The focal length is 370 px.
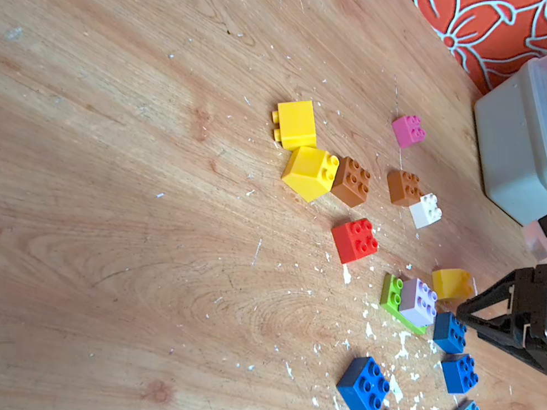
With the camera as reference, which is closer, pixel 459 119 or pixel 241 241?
pixel 241 241

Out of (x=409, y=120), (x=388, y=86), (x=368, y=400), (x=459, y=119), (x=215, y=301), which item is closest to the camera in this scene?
(x=215, y=301)

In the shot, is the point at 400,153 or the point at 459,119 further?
the point at 459,119

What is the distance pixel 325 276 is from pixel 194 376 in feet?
0.429

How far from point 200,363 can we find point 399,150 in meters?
0.328

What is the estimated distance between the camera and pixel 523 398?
0.456 meters

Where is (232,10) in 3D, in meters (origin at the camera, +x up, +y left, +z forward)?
(0.154, 0.031, 0.344)

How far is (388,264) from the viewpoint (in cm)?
36.7

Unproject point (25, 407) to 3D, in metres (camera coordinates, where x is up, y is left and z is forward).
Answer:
(-0.087, 0.109, 0.185)

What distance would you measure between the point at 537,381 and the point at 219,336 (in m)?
0.539

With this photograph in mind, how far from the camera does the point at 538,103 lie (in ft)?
1.686

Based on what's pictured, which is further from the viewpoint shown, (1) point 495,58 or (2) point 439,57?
(1) point 495,58

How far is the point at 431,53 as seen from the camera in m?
0.590

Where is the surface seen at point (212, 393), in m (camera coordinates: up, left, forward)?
(-0.108, 0.036, 0.231)

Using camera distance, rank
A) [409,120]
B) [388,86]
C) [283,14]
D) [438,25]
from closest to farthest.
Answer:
[283,14]
[409,120]
[388,86]
[438,25]

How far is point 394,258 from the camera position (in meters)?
0.376

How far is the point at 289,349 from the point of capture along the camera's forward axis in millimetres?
270

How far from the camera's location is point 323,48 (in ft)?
1.342

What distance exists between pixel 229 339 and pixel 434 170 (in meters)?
0.366

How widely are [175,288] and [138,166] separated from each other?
74 mm

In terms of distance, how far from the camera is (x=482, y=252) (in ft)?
1.656

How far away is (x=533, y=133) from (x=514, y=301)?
322mm

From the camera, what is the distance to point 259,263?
28.0cm
